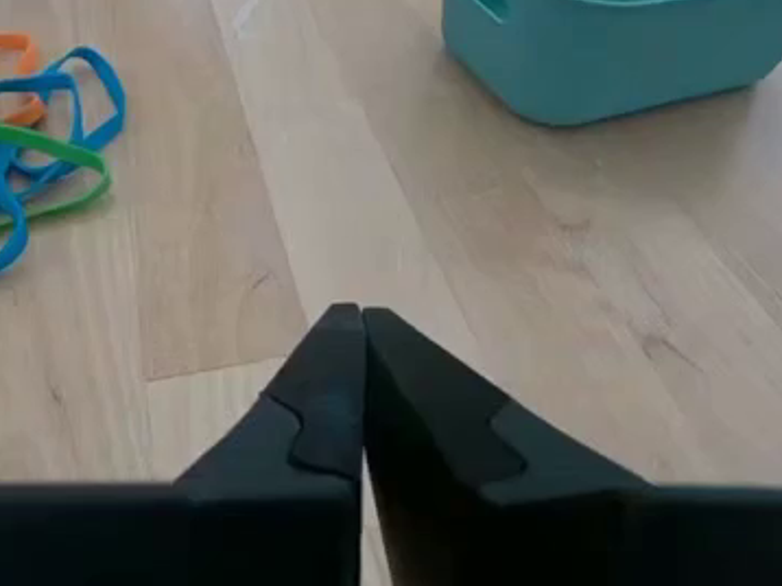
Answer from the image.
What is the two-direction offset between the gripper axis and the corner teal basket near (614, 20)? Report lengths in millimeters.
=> It's 94 mm right and 33 mm up.
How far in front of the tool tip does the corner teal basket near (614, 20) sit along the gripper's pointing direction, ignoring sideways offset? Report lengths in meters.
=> It's 0.145 m.
